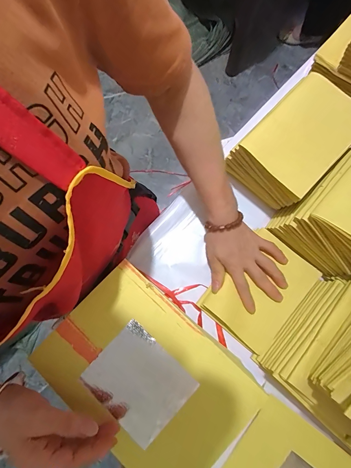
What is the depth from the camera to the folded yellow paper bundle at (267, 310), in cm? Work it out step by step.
Opposite edges: (292, 250), (227, 331)
Physical span across the line of sight ≈ 16.1 cm
Apparent span = √((292 − 227)² + (331 − 250)²) = 104 px
Focal length ≈ 270 px
Depth = focal length × physical span / apparent span = 270 × 16.1 / 104 = 41.8 cm
